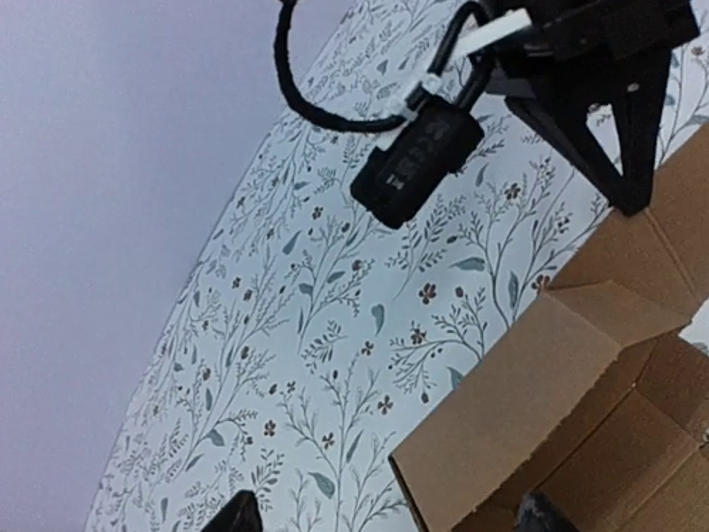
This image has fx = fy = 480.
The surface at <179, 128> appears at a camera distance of 0.64 m.
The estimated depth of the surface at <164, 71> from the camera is 0.61 m.
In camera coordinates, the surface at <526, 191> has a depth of 0.36 m.
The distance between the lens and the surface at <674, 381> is 0.21 m.
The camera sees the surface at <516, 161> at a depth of 0.37 m.
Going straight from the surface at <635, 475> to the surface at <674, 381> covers 0.05 m.
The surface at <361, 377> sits 0.39 m from the camera.
